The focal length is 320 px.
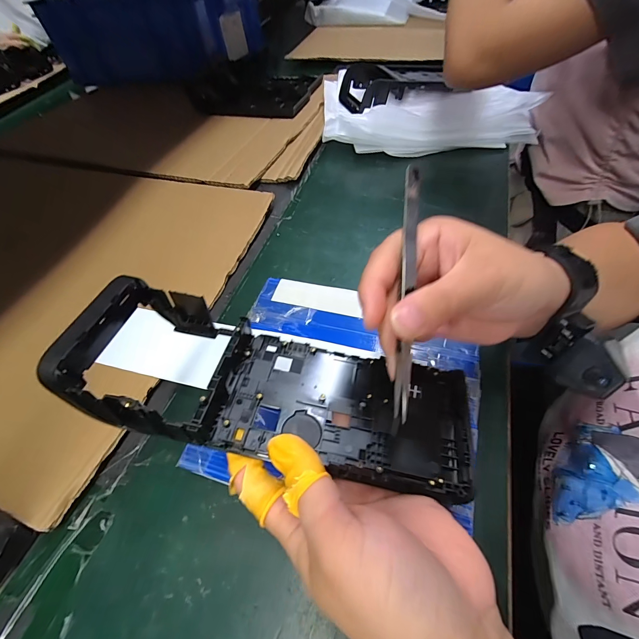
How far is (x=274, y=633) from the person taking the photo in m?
0.184

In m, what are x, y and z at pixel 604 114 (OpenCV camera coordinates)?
(0.380, -0.273, 0.424)

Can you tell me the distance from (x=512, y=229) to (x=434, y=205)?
28.6 cm

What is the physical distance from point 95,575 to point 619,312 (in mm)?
441

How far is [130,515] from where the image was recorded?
0.739 ft

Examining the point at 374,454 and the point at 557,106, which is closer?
the point at 374,454

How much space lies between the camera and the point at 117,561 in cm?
21.2

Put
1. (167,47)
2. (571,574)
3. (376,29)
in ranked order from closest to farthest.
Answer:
(571,574) → (167,47) → (376,29)

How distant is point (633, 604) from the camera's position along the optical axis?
0.507ft

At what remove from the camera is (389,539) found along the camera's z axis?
0.118 m

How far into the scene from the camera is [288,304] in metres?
0.311

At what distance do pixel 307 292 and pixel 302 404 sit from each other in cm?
15.2

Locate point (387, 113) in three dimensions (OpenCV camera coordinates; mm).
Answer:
(96, -291, 448)

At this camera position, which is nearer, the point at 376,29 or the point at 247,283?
the point at 247,283

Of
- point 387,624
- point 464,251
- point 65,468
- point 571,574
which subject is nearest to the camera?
point 387,624

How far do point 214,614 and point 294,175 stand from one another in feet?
1.446

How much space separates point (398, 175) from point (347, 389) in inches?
13.93

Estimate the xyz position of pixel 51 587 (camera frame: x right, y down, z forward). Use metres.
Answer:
(-0.175, 0.175, 0.207)

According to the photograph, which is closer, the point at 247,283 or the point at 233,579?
the point at 233,579

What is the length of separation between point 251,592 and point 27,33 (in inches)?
71.25

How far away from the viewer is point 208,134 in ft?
1.803

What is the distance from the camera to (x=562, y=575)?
0.657ft

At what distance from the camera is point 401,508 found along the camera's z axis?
0.502 ft
